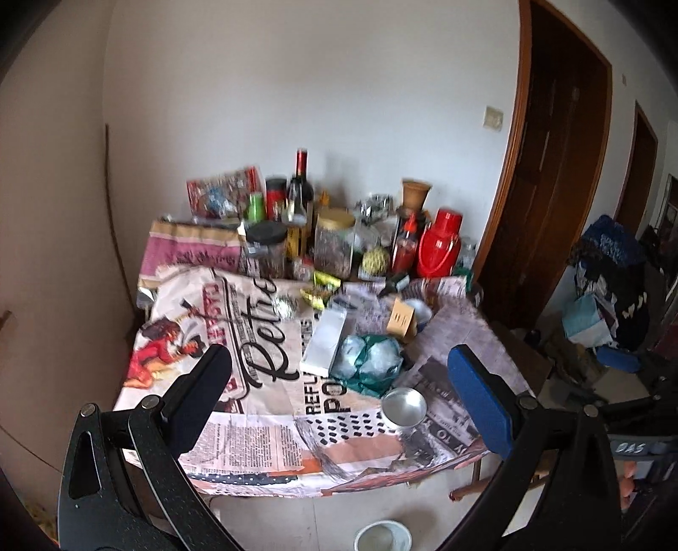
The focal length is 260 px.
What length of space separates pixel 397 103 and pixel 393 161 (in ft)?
0.647

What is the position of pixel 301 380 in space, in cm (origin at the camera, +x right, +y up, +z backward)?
(-6.3, -17.5, -39.6)

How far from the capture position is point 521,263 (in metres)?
1.532

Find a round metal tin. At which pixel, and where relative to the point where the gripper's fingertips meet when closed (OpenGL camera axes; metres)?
(403,409), offset (0.100, -0.178, -0.228)

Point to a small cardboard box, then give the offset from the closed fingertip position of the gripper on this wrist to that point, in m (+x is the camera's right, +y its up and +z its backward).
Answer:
(401, 316), offset (0.104, -0.039, -0.297)

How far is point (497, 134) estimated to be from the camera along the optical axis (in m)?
0.748

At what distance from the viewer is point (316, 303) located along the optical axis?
1.781 ft

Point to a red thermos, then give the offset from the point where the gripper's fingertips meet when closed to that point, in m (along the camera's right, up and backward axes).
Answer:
(438,246), offset (0.236, 0.099, -0.458)

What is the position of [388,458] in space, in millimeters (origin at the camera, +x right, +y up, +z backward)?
(69, -259, -290)

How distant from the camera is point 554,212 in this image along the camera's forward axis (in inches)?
47.55

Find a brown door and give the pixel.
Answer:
[559,148]

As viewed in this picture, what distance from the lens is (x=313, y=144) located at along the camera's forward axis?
722mm

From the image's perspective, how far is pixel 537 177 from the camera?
1274 millimetres

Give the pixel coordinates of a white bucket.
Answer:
[381, 536]

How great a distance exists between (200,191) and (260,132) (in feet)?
0.880

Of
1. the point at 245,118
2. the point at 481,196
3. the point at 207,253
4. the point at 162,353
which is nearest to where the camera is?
the point at 162,353

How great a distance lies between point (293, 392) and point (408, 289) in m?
0.373

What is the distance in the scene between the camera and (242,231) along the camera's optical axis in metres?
0.593

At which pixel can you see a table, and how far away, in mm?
(254, 428), 313 mm

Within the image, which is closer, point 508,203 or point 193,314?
point 193,314

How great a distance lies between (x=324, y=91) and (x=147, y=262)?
664 millimetres

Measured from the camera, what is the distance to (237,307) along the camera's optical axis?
0.509 meters

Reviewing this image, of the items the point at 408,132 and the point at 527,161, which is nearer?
the point at 408,132
